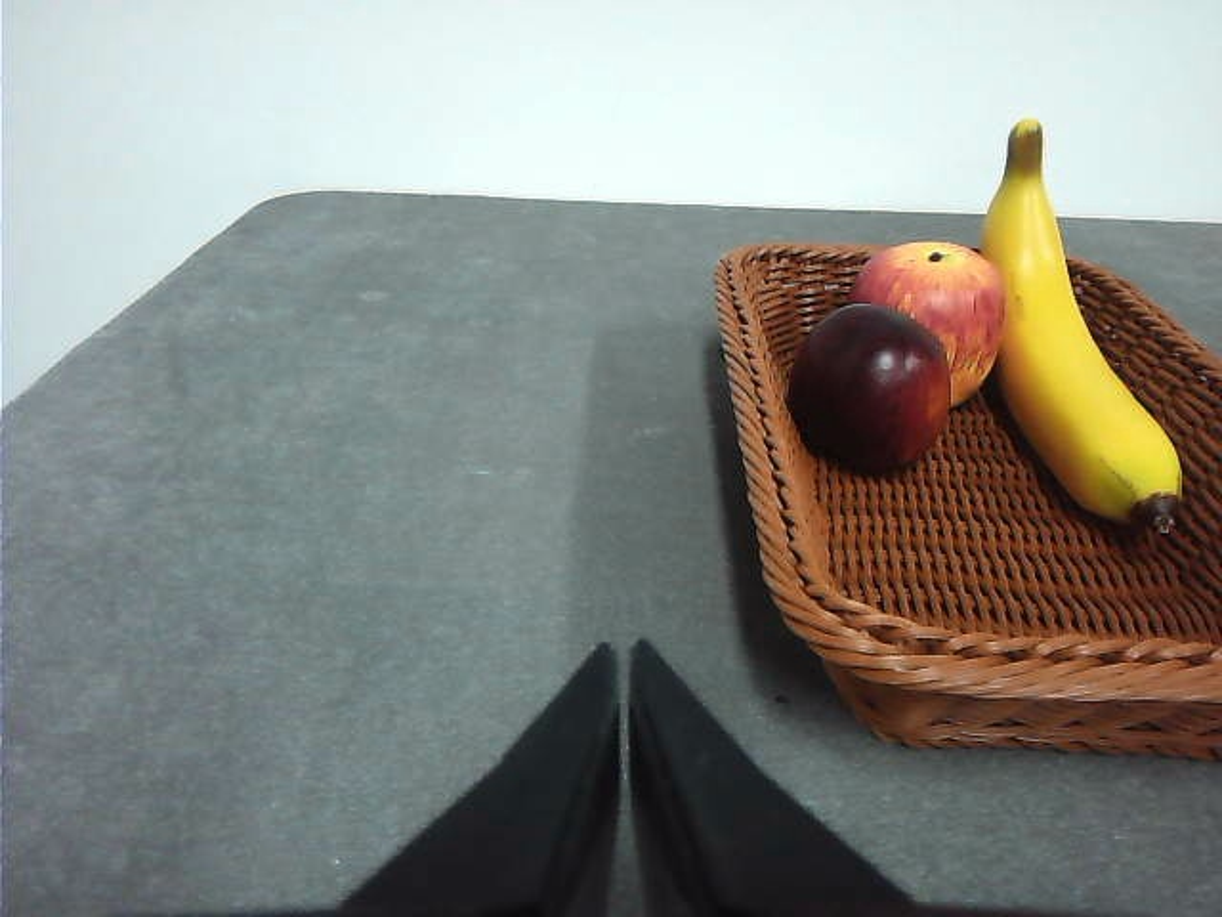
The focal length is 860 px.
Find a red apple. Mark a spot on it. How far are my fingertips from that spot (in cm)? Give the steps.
Where the fingertips would meet: at (632, 668), depth ≈ 12.3 cm
Red apple: at (936, 308), depth ≈ 36.6 cm
Forward = object depth - fingertip depth = 36.6 - 12.3 = 24.3 cm
Right of the fingertips ≈ 13.0 cm
Down from the fingertips ≈ -9.3 cm
Distance = √(forward² + right² + down²) = √(24.3² + 13.0² + (-9.3)²) = 29.1 cm
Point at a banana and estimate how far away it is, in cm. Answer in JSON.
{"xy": [1070, 352], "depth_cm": 36.5}
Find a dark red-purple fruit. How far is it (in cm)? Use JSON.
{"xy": [873, 388], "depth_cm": 33.0}
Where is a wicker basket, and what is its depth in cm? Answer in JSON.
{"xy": [869, 633], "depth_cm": 21.1}
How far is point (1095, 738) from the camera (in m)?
0.246
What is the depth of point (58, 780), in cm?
23.5
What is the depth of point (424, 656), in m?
0.278
